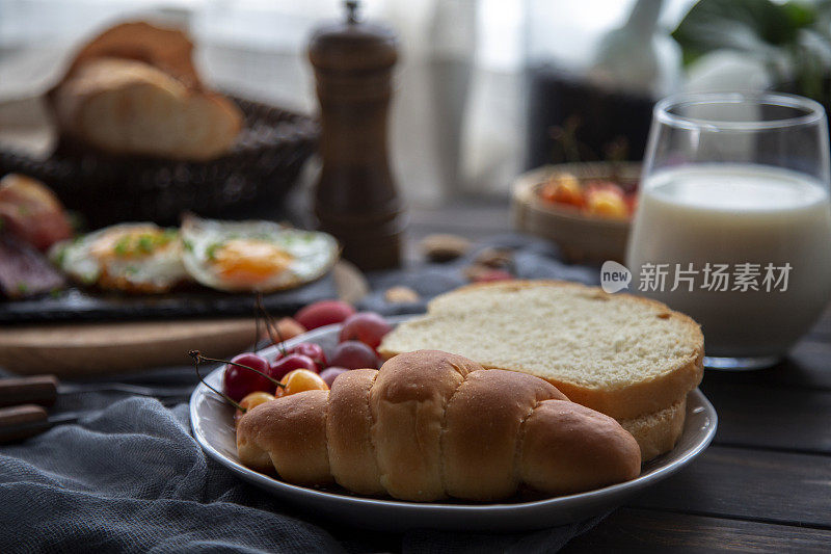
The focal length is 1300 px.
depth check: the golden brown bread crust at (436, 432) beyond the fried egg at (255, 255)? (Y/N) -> N
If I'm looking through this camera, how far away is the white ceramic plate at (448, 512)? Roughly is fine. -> About 470 mm
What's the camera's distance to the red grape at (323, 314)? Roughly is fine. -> About 656 mm
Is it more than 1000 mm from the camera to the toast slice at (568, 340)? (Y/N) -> N
